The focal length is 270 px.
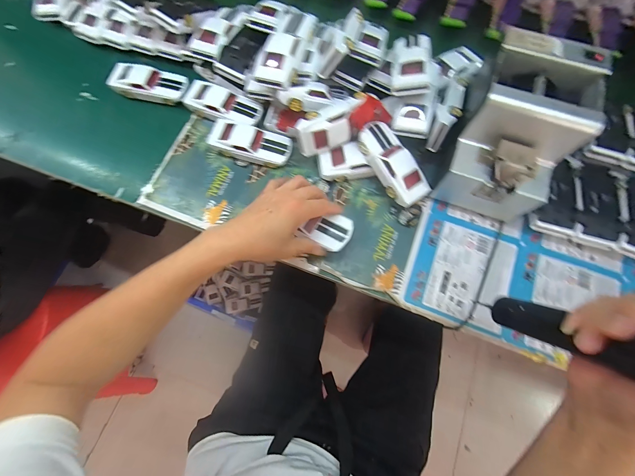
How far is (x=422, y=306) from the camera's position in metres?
0.376

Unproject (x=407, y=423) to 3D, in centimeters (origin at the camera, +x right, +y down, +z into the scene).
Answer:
(16.3, 33.4, 48.3)

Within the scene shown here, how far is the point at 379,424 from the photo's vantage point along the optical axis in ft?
1.508

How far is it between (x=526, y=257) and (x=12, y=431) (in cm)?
60.5

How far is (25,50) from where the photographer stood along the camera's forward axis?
21.37 inches

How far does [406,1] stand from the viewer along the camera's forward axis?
1.718 ft

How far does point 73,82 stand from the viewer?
0.515 metres

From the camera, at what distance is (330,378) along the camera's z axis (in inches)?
22.80

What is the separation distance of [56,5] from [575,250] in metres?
1.022

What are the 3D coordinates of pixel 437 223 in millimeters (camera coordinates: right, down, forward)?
(187, -23, 414)

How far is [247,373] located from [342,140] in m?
0.456

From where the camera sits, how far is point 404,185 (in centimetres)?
38.1

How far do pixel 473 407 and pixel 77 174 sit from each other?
4.416 ft

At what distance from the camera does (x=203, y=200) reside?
428 millimetres

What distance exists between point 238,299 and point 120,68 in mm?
749

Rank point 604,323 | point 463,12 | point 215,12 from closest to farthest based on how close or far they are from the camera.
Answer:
point 604,323 → point 215,12 → point 463,12

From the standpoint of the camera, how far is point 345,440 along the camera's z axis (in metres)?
0.427

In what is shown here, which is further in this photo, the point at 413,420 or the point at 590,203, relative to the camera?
the point at 413,420

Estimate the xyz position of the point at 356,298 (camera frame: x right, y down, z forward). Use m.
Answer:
(0.149, 0.234, 1.028)

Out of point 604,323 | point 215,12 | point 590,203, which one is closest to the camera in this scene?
point 604,323

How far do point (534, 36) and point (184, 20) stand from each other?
1.682 ft

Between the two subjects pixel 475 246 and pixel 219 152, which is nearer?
pixel 475 246

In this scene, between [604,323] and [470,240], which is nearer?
[604,323]
